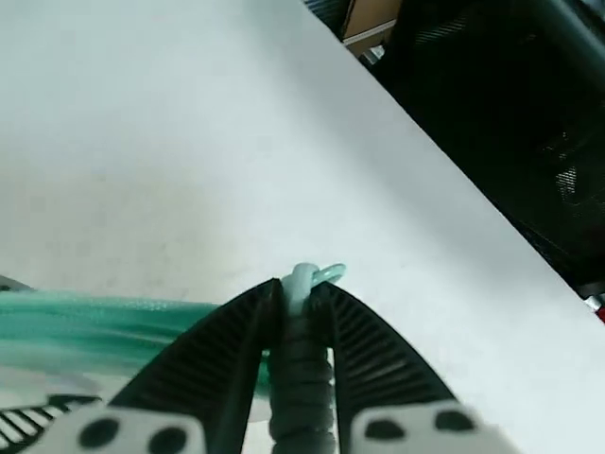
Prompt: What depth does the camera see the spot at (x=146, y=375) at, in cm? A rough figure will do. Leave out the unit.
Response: 9

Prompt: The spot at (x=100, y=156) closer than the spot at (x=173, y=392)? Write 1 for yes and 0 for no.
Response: 0

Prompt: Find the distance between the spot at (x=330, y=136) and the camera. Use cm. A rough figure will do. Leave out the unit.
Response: 38

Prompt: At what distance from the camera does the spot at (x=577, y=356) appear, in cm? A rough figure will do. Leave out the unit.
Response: 38

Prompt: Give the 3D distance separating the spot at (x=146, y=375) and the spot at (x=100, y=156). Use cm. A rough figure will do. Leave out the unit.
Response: 27

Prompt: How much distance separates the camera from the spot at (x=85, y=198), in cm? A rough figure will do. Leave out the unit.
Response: 30

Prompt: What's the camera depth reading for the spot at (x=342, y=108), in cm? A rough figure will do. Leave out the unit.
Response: 39

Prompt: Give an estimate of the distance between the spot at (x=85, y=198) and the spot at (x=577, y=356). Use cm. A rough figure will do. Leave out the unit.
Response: 43

